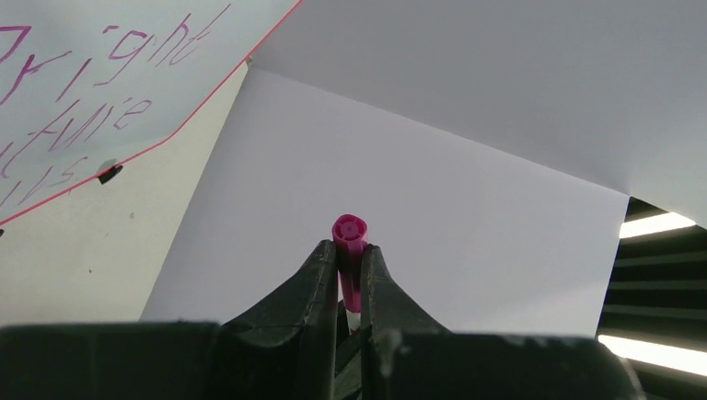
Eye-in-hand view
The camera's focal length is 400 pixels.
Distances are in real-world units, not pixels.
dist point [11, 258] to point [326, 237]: 52.2 centimeters.
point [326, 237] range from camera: 84.2 centimeters.
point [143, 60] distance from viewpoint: 28.7 centimeters.
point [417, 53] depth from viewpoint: 69.1 centimeters.
